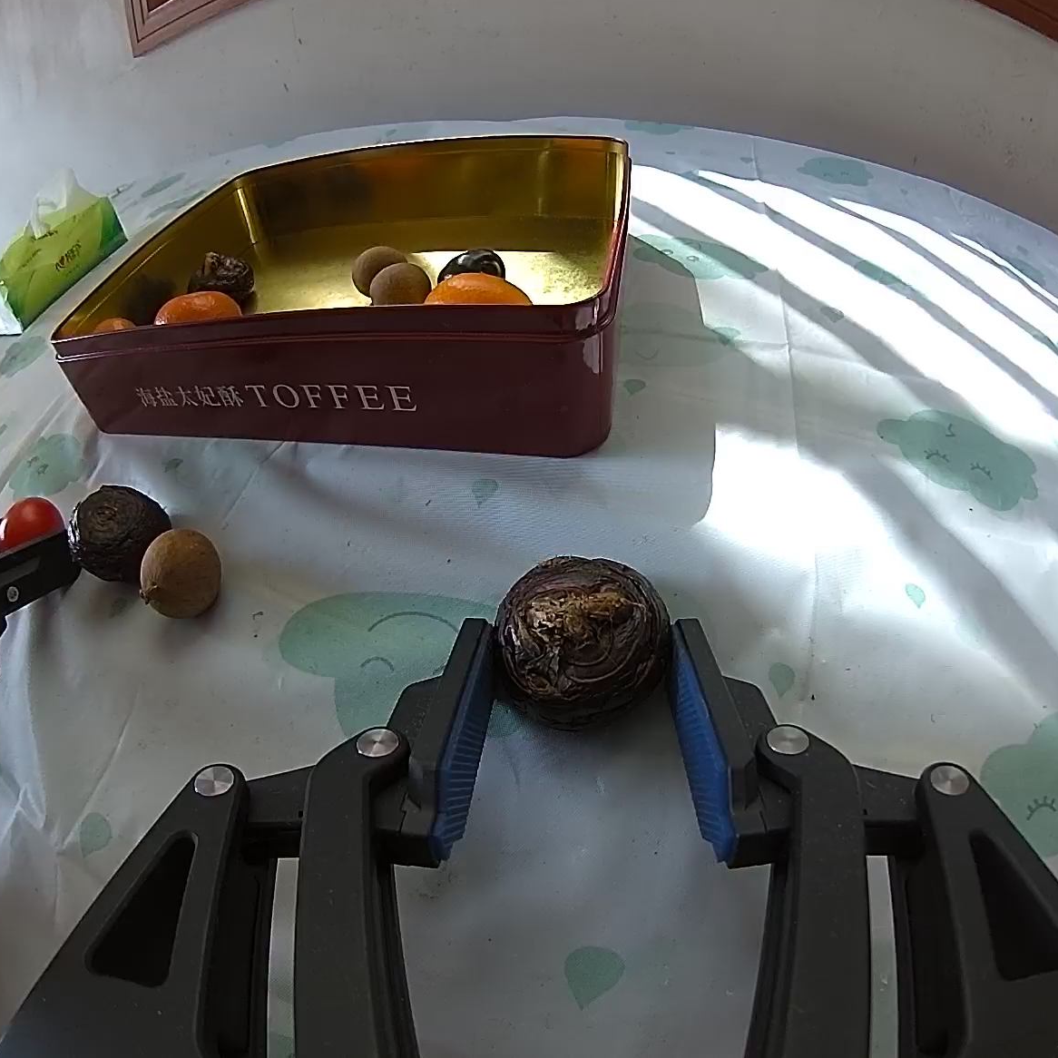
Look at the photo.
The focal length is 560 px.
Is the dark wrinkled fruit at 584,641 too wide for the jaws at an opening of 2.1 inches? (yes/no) no
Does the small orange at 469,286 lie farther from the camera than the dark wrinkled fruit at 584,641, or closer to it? farther
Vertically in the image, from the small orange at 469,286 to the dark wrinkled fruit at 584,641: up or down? down
